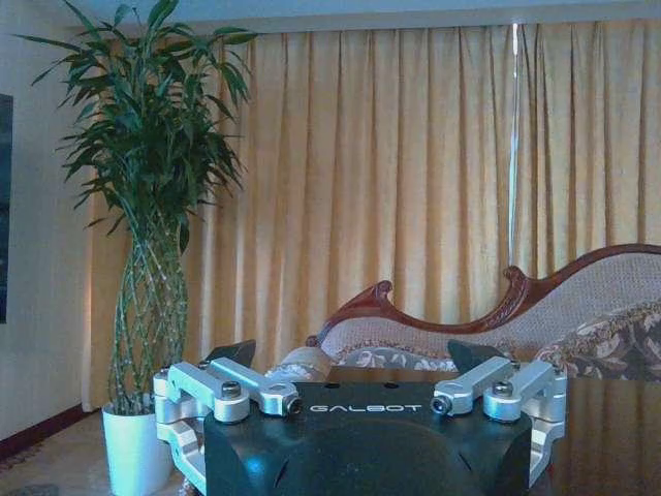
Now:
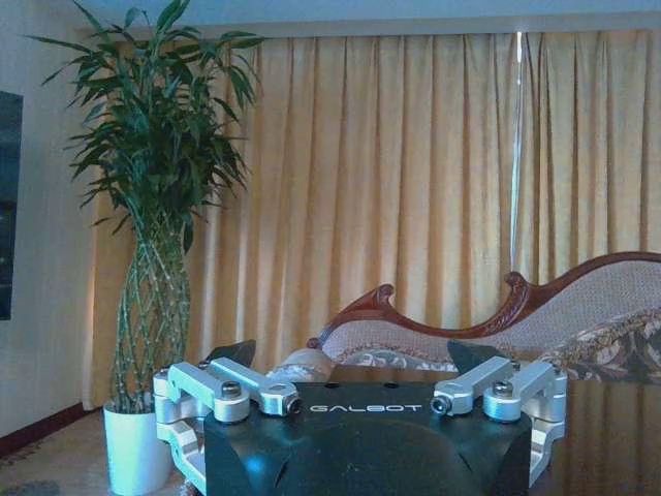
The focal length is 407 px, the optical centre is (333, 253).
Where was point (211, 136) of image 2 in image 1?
[205, 134]
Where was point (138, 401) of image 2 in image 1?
[137, 402]
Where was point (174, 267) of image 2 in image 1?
[170, 267]
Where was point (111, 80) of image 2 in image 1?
[102, 78]
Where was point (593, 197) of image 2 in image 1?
[591, 190]
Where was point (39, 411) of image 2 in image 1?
[38, 414]
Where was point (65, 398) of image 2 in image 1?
[64, 399]
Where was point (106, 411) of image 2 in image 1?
[105, 413]
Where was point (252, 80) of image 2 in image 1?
[246, 76]
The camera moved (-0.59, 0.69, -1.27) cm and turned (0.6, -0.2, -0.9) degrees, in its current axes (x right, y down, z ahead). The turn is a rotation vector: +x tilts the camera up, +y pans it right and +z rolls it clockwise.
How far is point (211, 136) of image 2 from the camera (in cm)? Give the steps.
Same point in image 1: (205, 134)
Lens distortion: small
Corrected for the turn = (205, 134) rotated by (-0.6, 0.2, 0.9) degrees = (209, 137)
Disparity in x = 209 - 211 = -2 px, too small to triangulate
Estimated depth ≈ 176.5 cm
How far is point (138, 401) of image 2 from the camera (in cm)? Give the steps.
Same point in image 1: (137, 402)
Lens distortion: small
Corrected for the turn = (137, 402) rotated by (-0.6, 0.2, 0.9) degrees = (136, 403)
Disparity in x = 136 - 138 = -2 px, too small to triangulate
Estimated depth ≈ 170.3 cm
